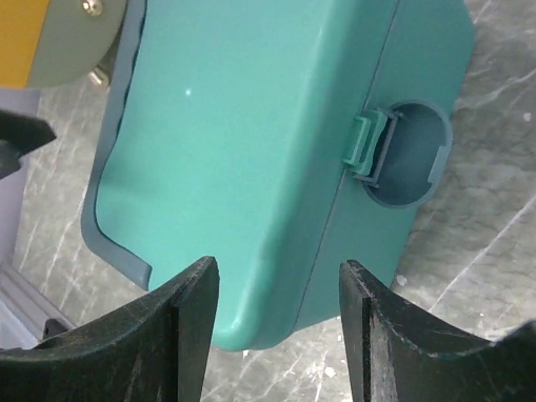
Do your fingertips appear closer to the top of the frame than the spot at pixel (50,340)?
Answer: yes
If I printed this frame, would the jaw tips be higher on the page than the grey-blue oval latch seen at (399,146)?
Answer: no
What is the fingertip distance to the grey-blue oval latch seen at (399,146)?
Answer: approx 7.8 cm
